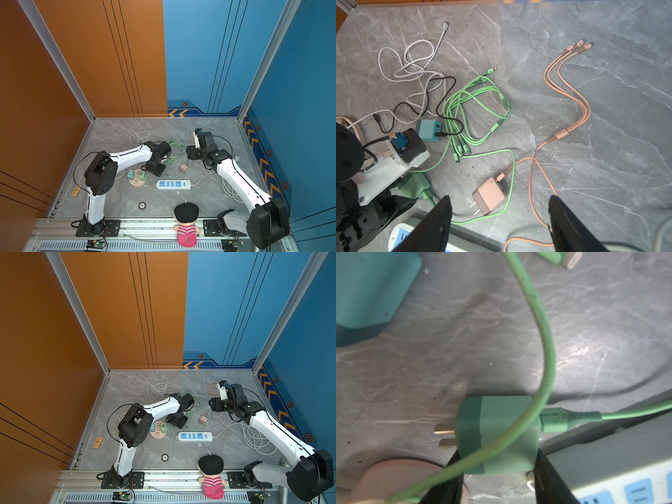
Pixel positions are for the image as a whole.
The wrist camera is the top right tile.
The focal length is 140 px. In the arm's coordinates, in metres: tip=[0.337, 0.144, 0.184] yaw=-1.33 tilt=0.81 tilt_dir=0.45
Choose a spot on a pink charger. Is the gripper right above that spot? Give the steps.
Pink charger: pixel (488, 195)
Where the gripper would land: (517, 182)
Error right in the image ≈ -0.046 m
Error up in the image ≈ -0.016 m
Image right, in the arm's axes = (cos(yaw), sin(yaw)) = (cos(-1.33), sin(-1.33)) = (0.238, -0.971)
Image up, in the arm's axes = (-sin(yaw), cos(yaw)) = (0.971, 0.238)
Move = error right × image right + error up × image up = -0.046 × (0.238, -0.971) + (-0.016) × (0.971, 0.238) = (-0.026, 0.041) m
Goal = tip + move = (0.337, 0.144) + (-0.026, 0.041) = (0.311, 0.185) m
Length of the move = √((-0.026)² + 0.041²) = 0.049 m
Lined up (within 0.02 m)? 0.049 ≥ 0.02, so no
